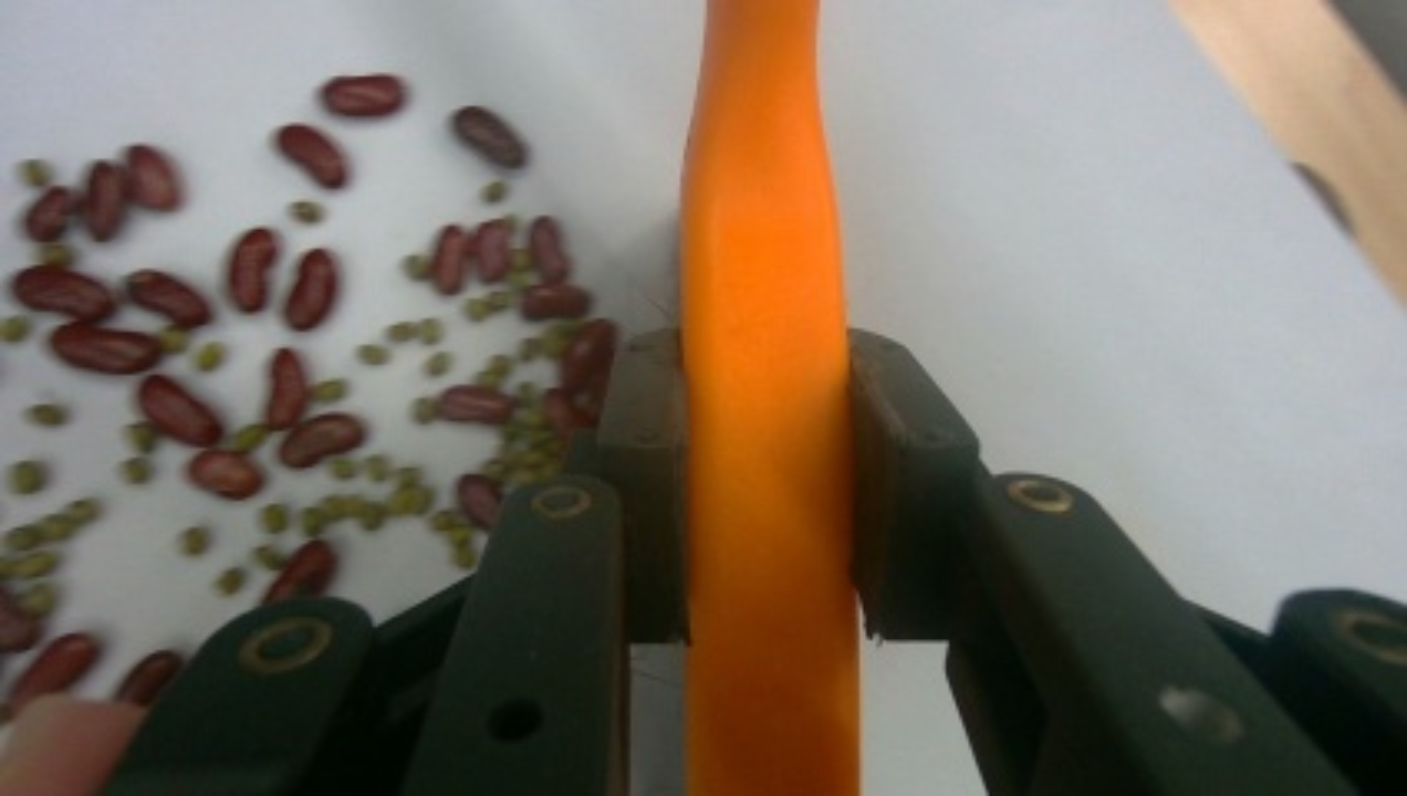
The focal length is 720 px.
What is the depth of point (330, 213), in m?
0.145
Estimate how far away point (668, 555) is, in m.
0.073
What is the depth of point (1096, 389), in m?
0.191
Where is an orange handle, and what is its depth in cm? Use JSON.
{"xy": [774, 651], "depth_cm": 8.0}
